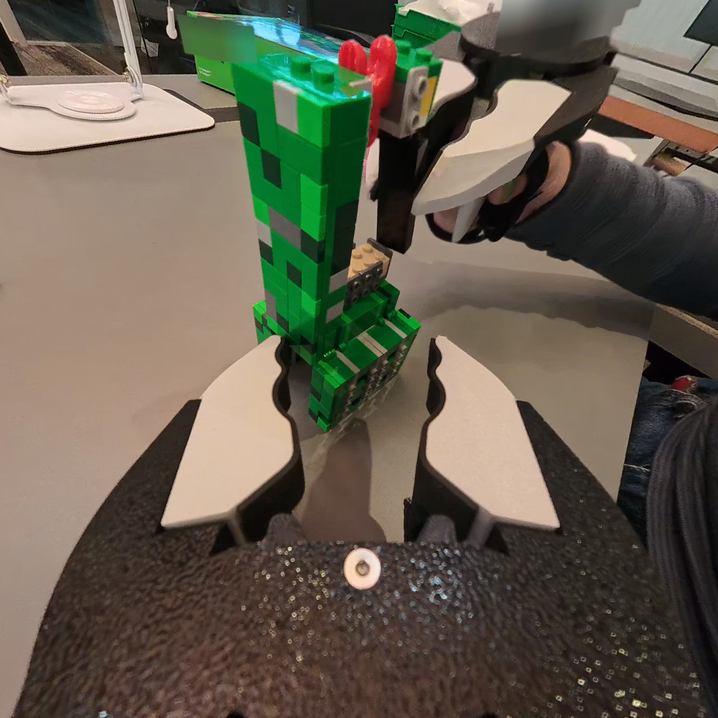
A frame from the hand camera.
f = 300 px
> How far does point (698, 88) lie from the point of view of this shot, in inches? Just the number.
99.0
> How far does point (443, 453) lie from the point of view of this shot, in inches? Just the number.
2.9
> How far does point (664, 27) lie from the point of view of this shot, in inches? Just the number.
98.5
